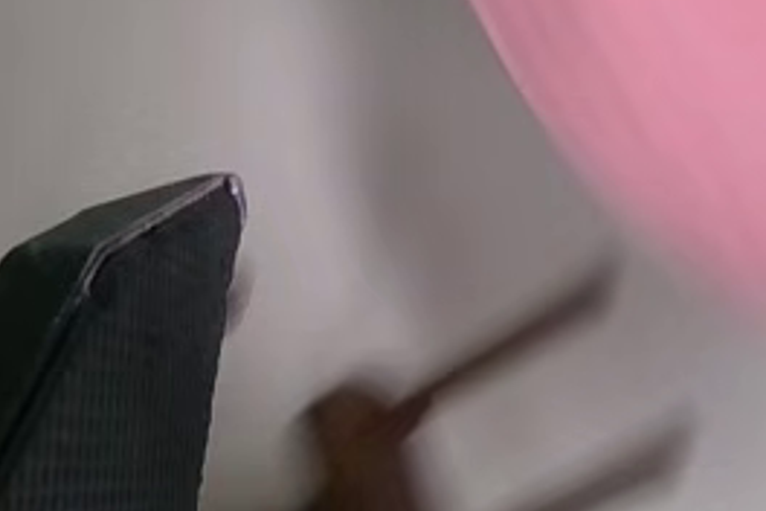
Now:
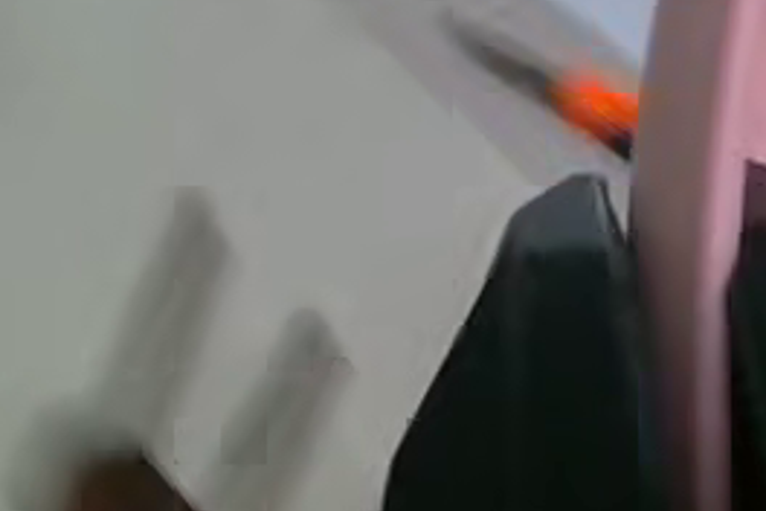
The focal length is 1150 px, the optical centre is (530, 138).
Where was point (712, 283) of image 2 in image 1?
moved
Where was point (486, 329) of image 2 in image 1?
on the gripper
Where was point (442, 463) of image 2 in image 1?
on the gripper
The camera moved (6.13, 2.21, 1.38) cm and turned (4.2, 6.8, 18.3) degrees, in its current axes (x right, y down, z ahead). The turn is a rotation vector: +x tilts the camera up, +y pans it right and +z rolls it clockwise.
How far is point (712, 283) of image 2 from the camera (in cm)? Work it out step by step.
Same point in image 1: it moved, so can't triangulate
Estimated depth ≈ 7.2 cm
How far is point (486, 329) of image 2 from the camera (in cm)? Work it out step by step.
Same point in image 1: it moves with the camera, so can't triangulate
Estimated depth ≈ 7.0 cm
